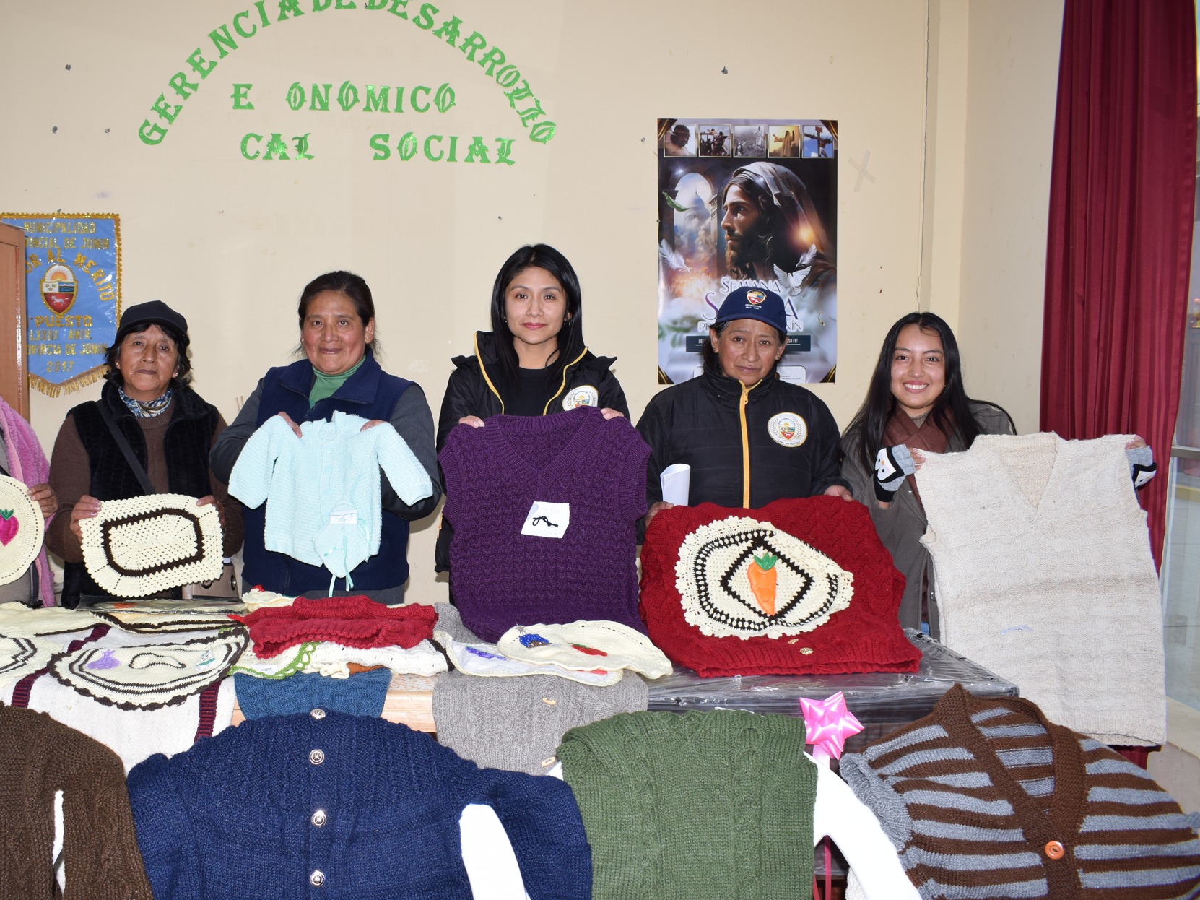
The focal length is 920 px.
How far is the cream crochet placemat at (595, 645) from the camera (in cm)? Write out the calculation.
Opposite edges: (497, 642), (671, 664)
Actual span ≈ 37.2 cm
Span in pixels = √((671 − 497)² + (664 − 642)²) = 175 px
Depth = focal length × actual span ÷ span in pixels = 920 × 37.2 ÷ 175 = 195.6 cm
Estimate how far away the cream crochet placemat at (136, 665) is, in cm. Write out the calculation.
Opposite edges: (49, 670), (245, 648)
Actual span ≈ 38.6 cm
Span in pixels = √((245 − 49)² + (670 − 648)²) = 197 px
Depth = focal length × actual span ÷ span in pixels = 920 × 38.6 ÷ 197 = 180.3 cm
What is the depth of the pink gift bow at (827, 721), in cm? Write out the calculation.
Opposite edges: (835, 693), (835, 758)
Actual span ≈ 12.4 cm
Span in pixels = 758 − 693 = 65 px
Depth = focal length × actual span ÷ span in pixels = 920 × 12.4 ÷ 65 = 175.5 cm
